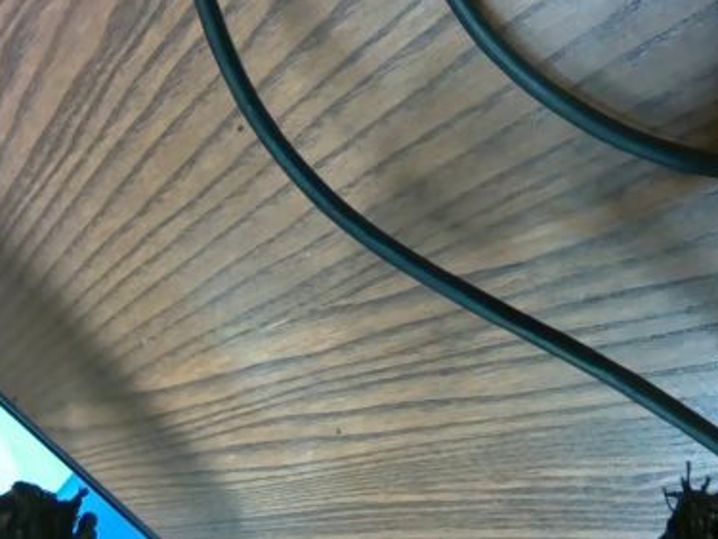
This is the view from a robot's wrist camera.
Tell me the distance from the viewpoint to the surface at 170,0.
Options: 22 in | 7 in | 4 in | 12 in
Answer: 7 in
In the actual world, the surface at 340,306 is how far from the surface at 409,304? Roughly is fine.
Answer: 1 in.
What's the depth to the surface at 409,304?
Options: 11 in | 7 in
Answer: 7 in
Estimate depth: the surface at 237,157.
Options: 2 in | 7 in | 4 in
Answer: 7 in
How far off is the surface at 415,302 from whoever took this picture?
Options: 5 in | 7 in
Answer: 7 in
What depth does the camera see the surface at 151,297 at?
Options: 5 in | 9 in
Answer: 9 in
